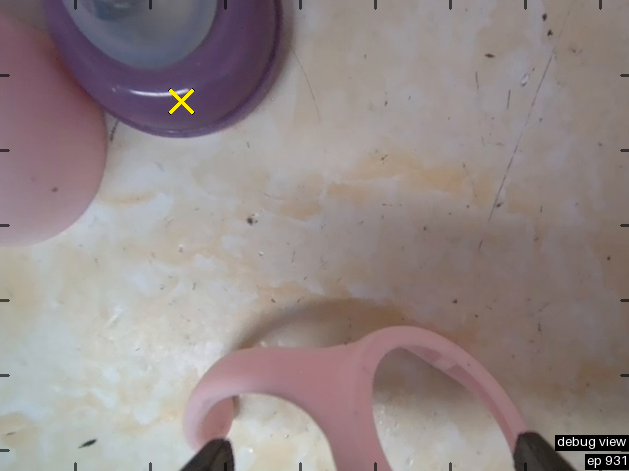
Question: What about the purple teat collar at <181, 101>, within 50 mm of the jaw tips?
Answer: no

